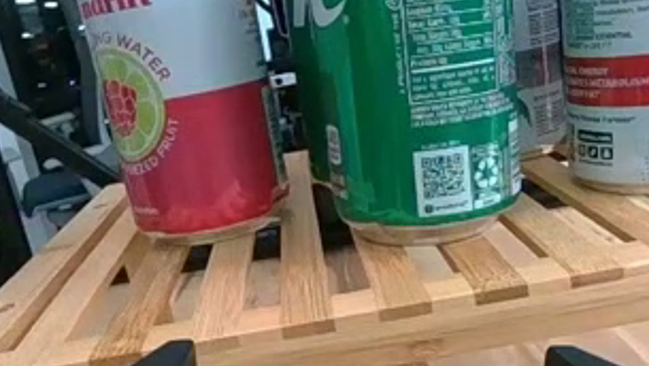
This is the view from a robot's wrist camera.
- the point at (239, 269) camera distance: 0.24m
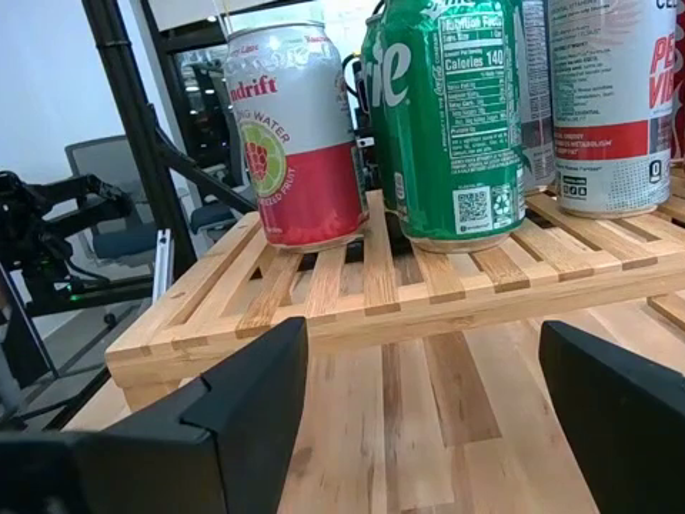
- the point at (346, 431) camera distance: 0.38m
